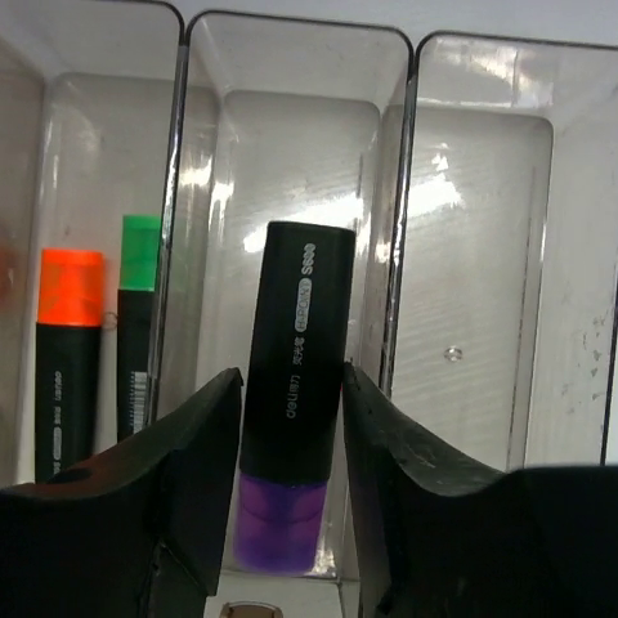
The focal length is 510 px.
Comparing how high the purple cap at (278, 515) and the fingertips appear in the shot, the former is lower.
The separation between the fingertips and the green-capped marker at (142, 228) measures 107 millimeters.
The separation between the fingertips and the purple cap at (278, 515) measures 38 millimeters.
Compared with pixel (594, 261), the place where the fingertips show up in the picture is lower.
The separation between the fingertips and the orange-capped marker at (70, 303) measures 116 millimeters.
